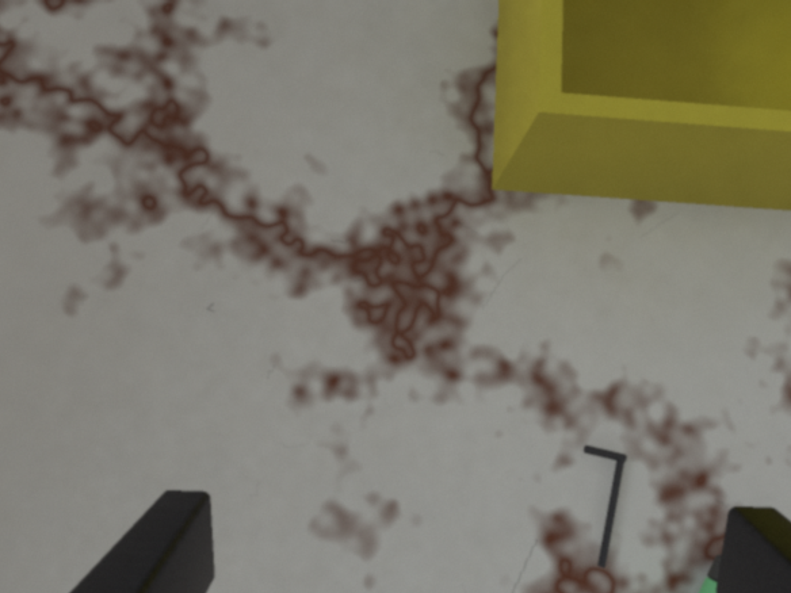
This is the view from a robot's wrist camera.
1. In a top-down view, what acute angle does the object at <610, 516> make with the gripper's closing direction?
about 78 degrees
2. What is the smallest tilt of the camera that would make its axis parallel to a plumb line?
about 10 degrees
